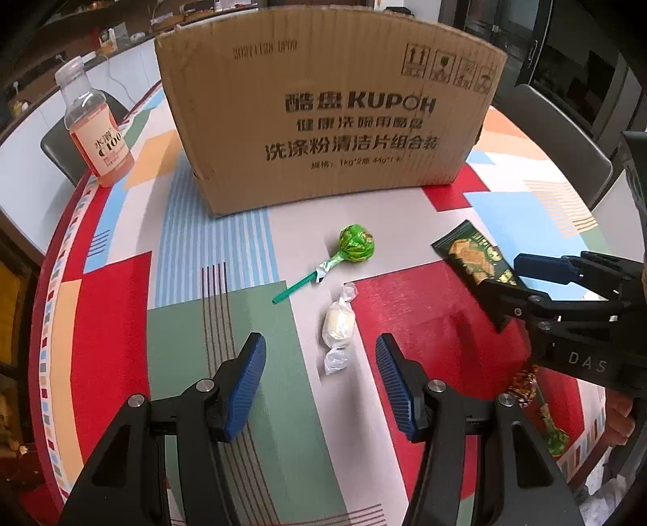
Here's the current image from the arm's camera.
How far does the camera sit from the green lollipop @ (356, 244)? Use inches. Roughly 6.2in
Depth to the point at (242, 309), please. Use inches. Roughly 6.2in
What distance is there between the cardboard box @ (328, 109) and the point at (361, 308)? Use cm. Roughly 12.9cm
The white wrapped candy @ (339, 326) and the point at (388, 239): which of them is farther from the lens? The point at (388, 239)
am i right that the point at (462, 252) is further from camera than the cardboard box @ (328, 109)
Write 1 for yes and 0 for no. 1
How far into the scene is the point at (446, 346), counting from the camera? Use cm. Roughly 14.7cm
